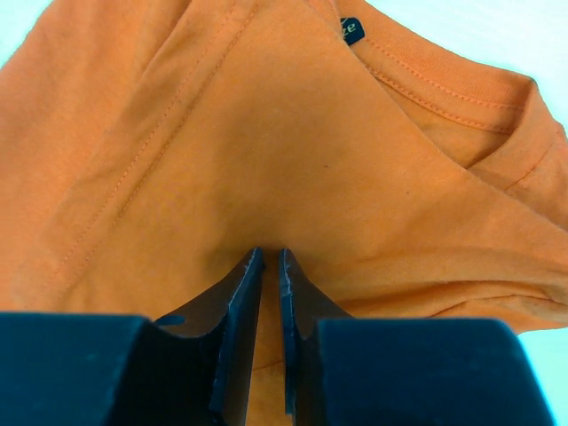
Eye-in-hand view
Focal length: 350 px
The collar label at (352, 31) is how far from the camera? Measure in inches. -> About 5.0 in
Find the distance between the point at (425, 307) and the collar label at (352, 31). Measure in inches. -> About 4.3 in
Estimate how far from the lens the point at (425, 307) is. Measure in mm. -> About 138 mm
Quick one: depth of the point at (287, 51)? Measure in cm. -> About 12.6 cm
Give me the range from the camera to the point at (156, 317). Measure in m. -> About 0.076 m
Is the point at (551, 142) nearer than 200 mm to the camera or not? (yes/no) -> Yes
